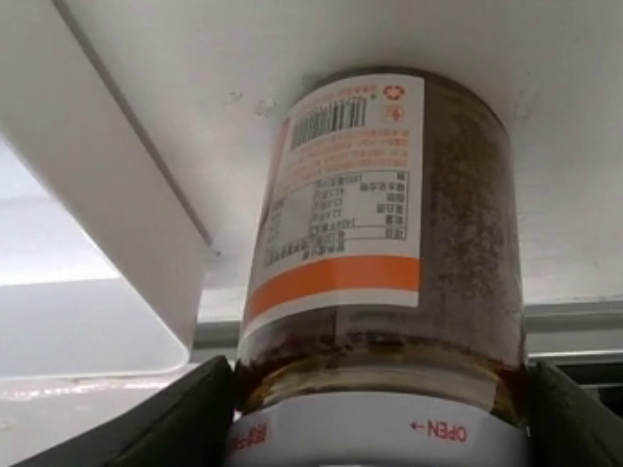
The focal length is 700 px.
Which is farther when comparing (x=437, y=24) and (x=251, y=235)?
(x=251, y=235)

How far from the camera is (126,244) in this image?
7.02 inches

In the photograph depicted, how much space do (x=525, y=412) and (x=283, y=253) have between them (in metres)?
0.056

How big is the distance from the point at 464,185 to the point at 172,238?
92 mm

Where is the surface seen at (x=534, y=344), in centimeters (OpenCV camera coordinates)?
(8.7, 4.3, 26.2)

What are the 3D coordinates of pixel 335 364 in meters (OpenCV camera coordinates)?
(0.004, 0.022, 0.120)

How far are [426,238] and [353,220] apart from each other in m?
0.014

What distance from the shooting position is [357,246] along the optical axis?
0.132 meters

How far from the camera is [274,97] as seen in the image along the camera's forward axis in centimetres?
17.7

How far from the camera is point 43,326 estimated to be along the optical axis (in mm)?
243

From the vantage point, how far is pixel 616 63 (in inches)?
6.14

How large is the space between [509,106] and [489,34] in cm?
2.2

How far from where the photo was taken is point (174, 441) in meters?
0.111

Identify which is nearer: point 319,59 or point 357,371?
point 357,371

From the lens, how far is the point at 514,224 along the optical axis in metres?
0.156

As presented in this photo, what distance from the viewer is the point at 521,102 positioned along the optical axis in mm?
169

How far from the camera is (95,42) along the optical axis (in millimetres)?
170

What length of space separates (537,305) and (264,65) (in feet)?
0.437

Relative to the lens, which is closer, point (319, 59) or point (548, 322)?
point (319, 59)

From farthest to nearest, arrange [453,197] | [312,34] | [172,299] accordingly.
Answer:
[172,299]
[312,34]
[453,197]

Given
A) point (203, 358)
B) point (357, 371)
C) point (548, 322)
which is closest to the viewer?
point (357, 371)

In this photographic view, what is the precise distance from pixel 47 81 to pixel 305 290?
0.071 meters

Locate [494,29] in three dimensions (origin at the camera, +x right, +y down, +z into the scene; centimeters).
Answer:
(4.0, -4.5, 15.4)
